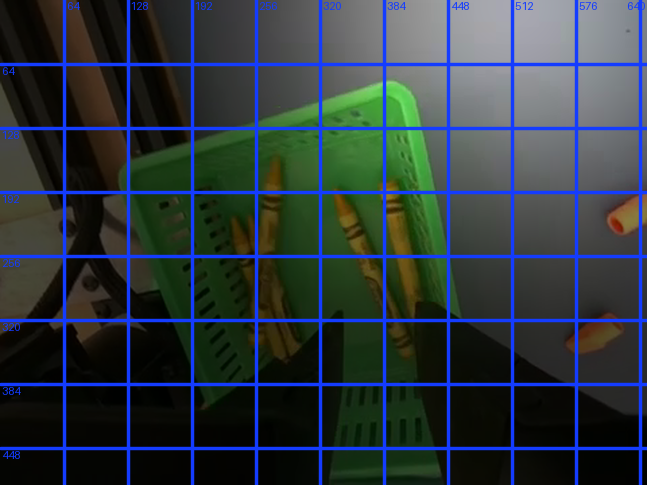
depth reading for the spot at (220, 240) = 20.9 cm
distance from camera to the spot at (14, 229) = 22.7 cm
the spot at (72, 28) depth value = 21.4 cm
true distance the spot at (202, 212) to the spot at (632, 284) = 19.9 cm
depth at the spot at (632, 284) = 19.6 cm
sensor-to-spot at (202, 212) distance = 20.0 cm
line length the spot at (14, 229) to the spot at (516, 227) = 25.2 cm
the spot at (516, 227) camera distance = 20.0 cm
